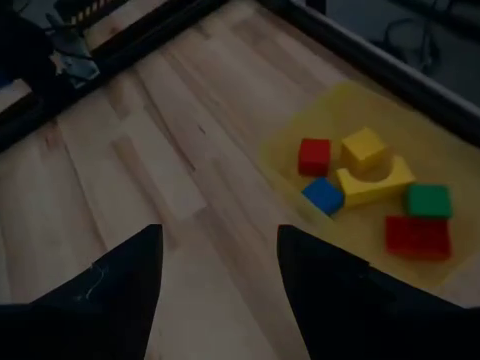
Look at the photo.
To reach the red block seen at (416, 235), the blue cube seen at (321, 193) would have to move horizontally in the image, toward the right.
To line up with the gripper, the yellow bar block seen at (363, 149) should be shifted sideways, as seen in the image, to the left.
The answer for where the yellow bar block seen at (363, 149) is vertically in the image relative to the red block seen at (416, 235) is up.
